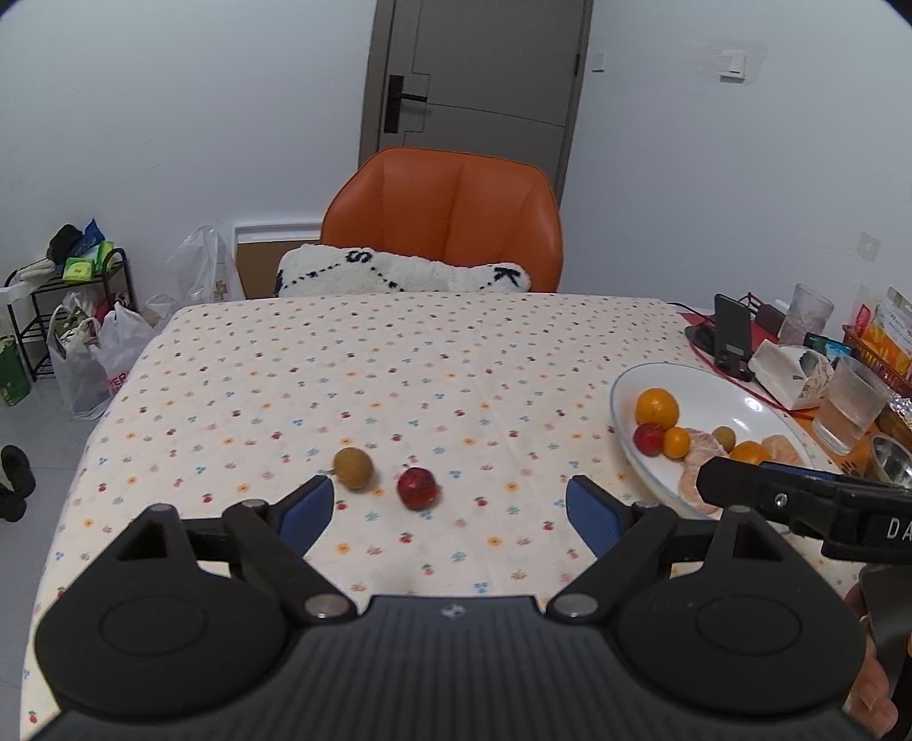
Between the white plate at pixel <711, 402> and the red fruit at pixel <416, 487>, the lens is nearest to the red fruit.
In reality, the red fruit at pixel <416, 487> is 2.3 centimetres wide.
